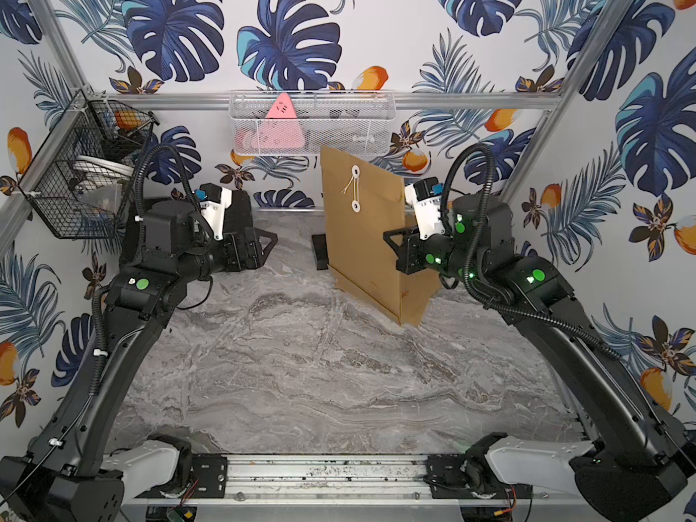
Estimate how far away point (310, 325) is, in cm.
98.1
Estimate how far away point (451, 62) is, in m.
0.896
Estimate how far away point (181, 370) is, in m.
0.904
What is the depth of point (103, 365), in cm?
42.9
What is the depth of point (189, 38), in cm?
85.0
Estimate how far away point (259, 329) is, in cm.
97.8
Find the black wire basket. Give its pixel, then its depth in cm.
(73, 184), 85.8 cm
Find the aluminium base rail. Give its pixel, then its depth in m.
(255, 480), 0.773 m
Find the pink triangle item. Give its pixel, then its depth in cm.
(281, 128), 92.7 cm
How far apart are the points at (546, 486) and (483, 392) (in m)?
0.331
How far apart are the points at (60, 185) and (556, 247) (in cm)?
121.2
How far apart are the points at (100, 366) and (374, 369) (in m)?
0.652
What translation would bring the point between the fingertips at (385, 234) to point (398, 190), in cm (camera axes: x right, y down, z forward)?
0.2, -6.8, -8.1
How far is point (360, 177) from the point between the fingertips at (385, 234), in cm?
11.5
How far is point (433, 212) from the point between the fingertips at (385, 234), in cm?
12.0
